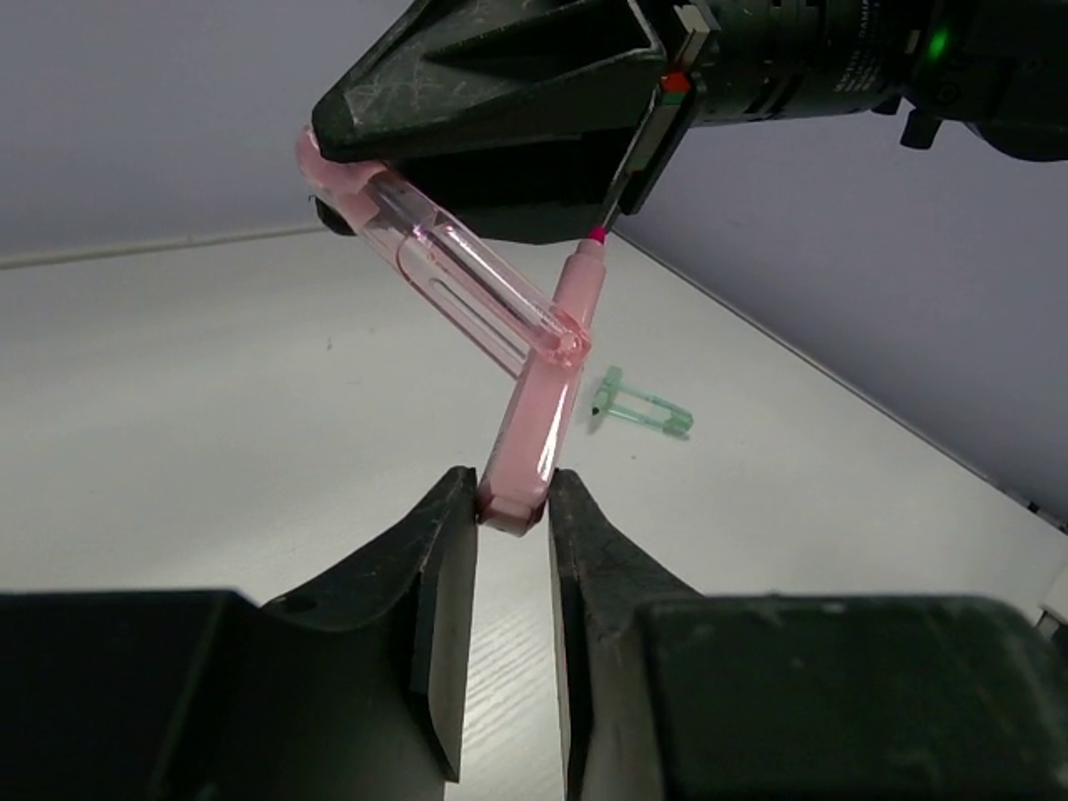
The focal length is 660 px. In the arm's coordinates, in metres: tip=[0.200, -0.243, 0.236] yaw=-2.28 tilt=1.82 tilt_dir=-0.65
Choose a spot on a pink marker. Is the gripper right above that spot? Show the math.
Pink marker: pixel (513, 491)
Spot straight below the gripper: (513, 480)
Gap right in the image ≈ -0.002 m
Gap up in the image ≈ -0.018 m
Image right, in the arm's axes = (cos(yaw), sin(yaw)) = (cos(-2.28), sin(-2.28)) = (-0.651, -0.759)
Image up, in the arm's axes = (-sin(yaw), cos(yaw)) = (0.759, -0.651)
Move = gap right · image right + gap up · image up = -0.002 · (-0.651, -0.759) + (-0.018) · (0.759, -0.651) = (-0.012, 0.013) m
Target = tip + move = (0.200, -0.243) + (-0.012, 0.013) = (0.188, -0.230) m
Distance to move = √((-0.012)² + 0.013²) = 0.018 m
Lined up (within 0.02 m)? 0.018 < 0.02, so yes
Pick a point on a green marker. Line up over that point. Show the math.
Green marker: pixel (670, 418)
Spot straight below the gripper: (513, 480)
Gap right in the image ≈ 0.168 m
Gap up in the image ≈ 0.339 m
Image right, in the arm's axes = (cos(yaw), sin(yaw)) = (cos(-2.28), sin(-2.28)) = (-0.651, -0.759)
Image up, in the arm's axes = (-sin(yaw), cos(yaw)) = (0.759, -0.651)
Move = gap right · image right + gap up · image up = 0.168 · (-0.651, -0.759) + 0.339 · (0.759, -0.651) = (0.148, -0.348) m
Target = tip + move = (0.200, -0.243) + (0.148, -0.348) = (0.348, -0.591) m
Distance to move = √(0.148² + (-0.348)²) = 0.378 m
Lined up before moving (within 0.02 m)? 0.378 ≥ 0.02, so no
